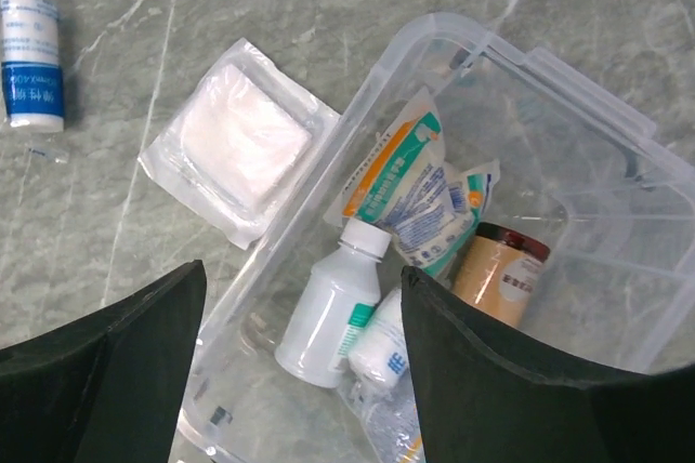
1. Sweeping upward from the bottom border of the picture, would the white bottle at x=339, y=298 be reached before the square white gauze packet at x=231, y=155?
yes
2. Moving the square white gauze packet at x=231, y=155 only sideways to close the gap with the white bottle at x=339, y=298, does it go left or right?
right
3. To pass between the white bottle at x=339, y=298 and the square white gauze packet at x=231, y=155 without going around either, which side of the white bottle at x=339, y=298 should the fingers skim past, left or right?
left
